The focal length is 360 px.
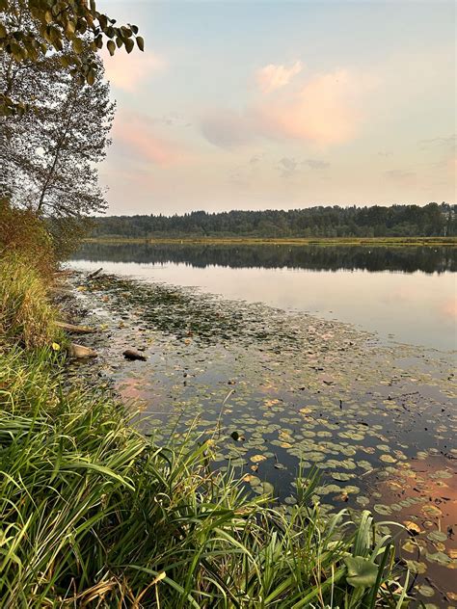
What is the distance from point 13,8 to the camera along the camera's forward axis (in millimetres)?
2750

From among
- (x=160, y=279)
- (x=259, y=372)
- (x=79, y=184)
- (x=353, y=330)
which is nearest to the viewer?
(x=259, y=372)

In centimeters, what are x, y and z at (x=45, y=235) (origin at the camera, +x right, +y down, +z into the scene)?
(-821, -310, 1608)

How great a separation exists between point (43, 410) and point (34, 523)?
1588mm

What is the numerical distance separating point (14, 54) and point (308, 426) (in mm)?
5995

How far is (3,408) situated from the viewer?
3686 millimetres

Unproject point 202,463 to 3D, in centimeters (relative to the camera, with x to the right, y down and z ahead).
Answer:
(-25, 155, 350)

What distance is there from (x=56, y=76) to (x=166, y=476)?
20583 millimetres

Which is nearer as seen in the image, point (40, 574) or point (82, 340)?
point (40, 574)

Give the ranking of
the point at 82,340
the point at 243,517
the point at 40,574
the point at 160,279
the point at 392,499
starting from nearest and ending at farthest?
the point at 40,574
the point at 243,517
the point at 392,499
the point at 82,340
the point at 160,279

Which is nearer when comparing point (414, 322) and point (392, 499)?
point (392, 499)

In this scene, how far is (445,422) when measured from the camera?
249 inches

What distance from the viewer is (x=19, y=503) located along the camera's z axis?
2350mm

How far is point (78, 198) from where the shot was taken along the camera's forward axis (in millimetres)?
21938

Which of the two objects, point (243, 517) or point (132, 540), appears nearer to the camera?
point (132, 540)

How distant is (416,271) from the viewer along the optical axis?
3475 centimetres

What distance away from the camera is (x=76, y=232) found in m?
22.1

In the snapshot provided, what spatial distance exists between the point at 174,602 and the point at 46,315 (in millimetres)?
8915

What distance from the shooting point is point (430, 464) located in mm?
5039

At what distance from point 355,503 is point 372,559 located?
216 cm

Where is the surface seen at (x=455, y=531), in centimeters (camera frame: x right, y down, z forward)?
(242, 242, 381)

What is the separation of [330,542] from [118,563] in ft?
5.50

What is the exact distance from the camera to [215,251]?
79.9 meters
